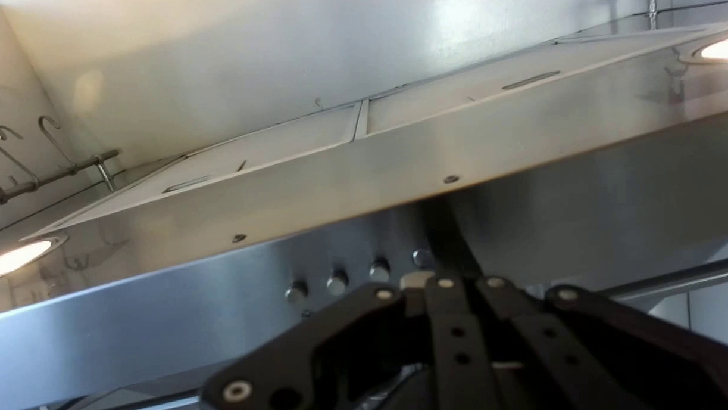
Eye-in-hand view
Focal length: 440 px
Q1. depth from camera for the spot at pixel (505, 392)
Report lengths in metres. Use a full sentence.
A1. The estimated depth of the spot at pixel (505, 392) from the camera is 0.086 m.

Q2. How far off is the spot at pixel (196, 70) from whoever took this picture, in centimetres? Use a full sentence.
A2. The depth of the spot at pixel (196, 70) is 67.6 cm.

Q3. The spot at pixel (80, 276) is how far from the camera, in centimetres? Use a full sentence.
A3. The z-distance from the camera to the spot at pixel (80, 276) is 20.0 cm.

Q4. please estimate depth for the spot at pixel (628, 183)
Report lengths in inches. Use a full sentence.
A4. From where the picture was taken, the spot at pixel (628, 183) is about 6.5 in away.

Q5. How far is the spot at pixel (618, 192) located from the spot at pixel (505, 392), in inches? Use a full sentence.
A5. A straight line from the spot at pixel (618, 192) to the spot at pixel (505, 392) would be 4.5 in long.

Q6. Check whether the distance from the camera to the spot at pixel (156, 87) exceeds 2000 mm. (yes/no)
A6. No.

